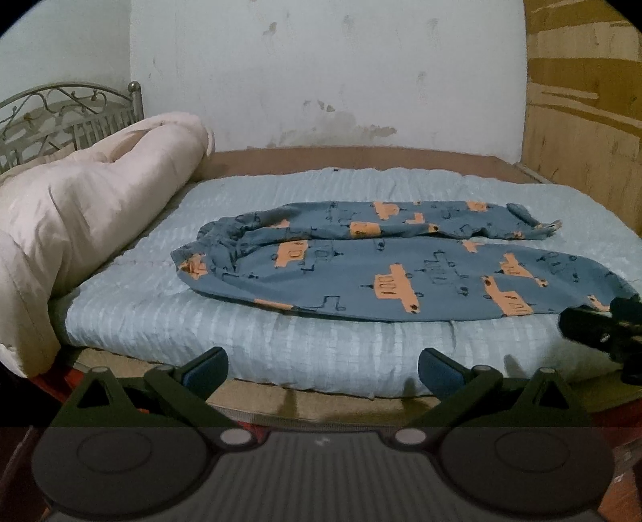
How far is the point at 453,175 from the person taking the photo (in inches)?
26.97

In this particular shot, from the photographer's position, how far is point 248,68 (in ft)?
4.21

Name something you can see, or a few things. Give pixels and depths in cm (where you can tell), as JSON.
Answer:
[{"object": "wooden panel", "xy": [582, 121]}, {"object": "rolled cream duvet", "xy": [80, 209], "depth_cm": 36.0}, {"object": "metal headboard", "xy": [60, 113]}, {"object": "light blue bed cover", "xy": [225, 321], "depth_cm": 26.7}, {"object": "stained white wall", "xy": [321, 80], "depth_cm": 130.0}]

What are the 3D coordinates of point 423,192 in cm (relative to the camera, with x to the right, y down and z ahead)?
(21.7, -18.7, 60.5)

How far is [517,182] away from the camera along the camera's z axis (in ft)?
3.04

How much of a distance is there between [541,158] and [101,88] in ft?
7.80

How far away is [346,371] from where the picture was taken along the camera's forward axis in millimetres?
243

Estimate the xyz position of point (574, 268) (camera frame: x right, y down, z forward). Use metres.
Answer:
(0.349, -0.014, 0.306)

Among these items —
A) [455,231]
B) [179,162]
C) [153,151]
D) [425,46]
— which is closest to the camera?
[455,231]

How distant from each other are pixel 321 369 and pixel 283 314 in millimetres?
64

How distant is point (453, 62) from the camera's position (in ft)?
3.71

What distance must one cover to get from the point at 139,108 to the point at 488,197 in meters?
1.95

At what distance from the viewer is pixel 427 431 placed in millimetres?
60

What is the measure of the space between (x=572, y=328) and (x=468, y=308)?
14.6 centimetres

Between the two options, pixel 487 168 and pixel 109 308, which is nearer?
pixel 109 308

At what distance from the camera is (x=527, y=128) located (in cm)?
118.8

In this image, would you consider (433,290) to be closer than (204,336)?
No

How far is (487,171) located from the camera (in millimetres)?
1046
